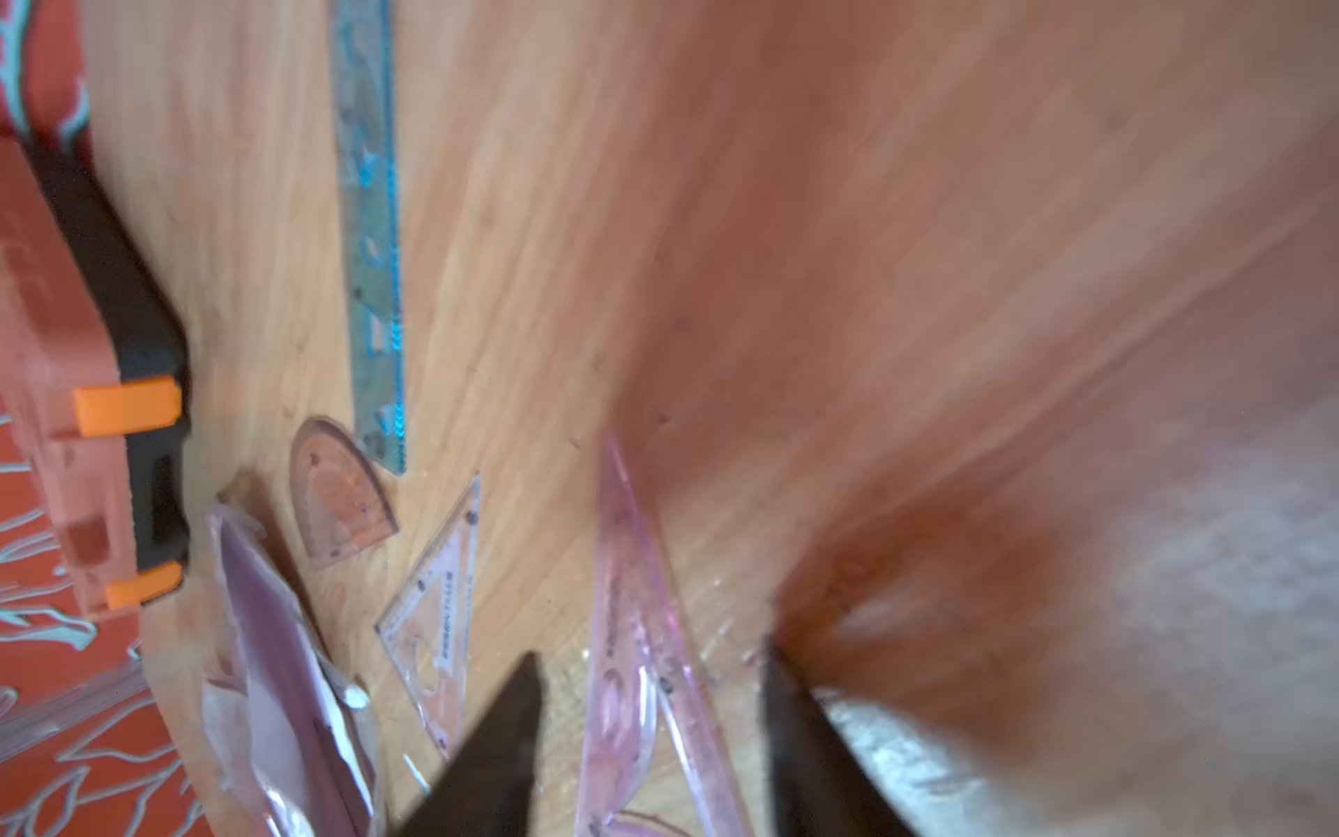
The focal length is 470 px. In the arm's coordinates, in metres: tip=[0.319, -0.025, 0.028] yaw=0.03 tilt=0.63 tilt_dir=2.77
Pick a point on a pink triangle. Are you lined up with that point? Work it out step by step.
Pink triangle: at (637, 651)
Going straight down, the gripper lands at: (694, 631)
Gap right in the image: about -0.016 m
Gap up in the image: about -0.013 m
Image right, in the arm's axes = (cos(yaw), sin(yaw)) = (cos(0.03), sin(0.03)) = (1.000, 0.030)
Image up, in the arm's axes = (-sin(yaw), cos(yaw)) = (-0.030, 1.000)
Move = gap right * image right + gap up * image up = -0.016 * (1.000, 0.030) + (-0.013) * (-0.030, 1.000) = (-0.016, -0.013) m
Goal = tip + move = (0.319, -0.025) + (-0.016, -0.013) = (0.303, -0.038) m
Length of the move = sqrt((-0.016)^2 + (-0.013)^2) = 0.021 m
Lined up (within 0.02 m)? 0.021 >= 0.02, so no
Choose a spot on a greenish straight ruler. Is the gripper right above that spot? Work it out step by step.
Greenish straight ruler: at (374, 240)
Going straight down, the gripper lands at: (694, 631)
Gap right in the image: about -0.116 m
Gap up in the image: about 0.085 m
Image right, in the arm's axes = (cos(yaw), sin(yaw)) = (cos(0.03), sin(0.03)) = (1.000, 0.030)
Image up, in the arm's axes = (-sin(yaw), cos(yaw)) = (-0.030, 1.000)
Move = gap right * image right + gap up * image up = -0.116 * (1.000, 0.030) + 0.085 * (-0.030, 1.000) = (-0.119, 0.082) m
Goal = tip + move = (0.319, -0.025) + (-0.119, 0.082) = (0.200, 0.057) m
Length of the move = sqrt((-0.119)^2 + 0.082^2) = 0.145 m
Lined up (within 0.02 m)? 0.145 >= 0.02, so no
